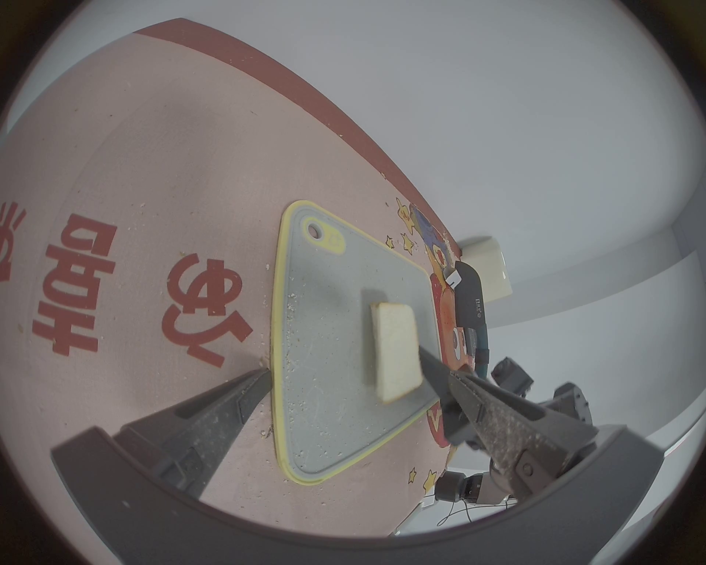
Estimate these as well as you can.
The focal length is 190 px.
Q: Which is the more distant of the spot at pixel (261, 349) and the spot at pixel (392, 113)? Tell me briefly.
A: That would be the spot at pixel (392, 113).
Q: How much depth separates the spot at pixel (174, 260) from the spot at pixel (268, 166) in centimeters? Tell me briefly.
A: Just about 5.6cm.
Q: Estimate the real-world distance between the spot at pixel (174, 260) and the spot at pixel (261, 349). Use centimeters. Tell me briefly.
A: approx 6.3cm
Q: how much deeper in the frame is the spot at pixel (310, 288) than the spot at pixel (182, 329)
Use centimeters. Tell me briefly.
A: About 5.9cm.
Q: what is distance between the spot at pixel (268, 166) and the spot at pixel (242, 349)
Use centimeters. Tell me briefly.
A: About 13.1cm.
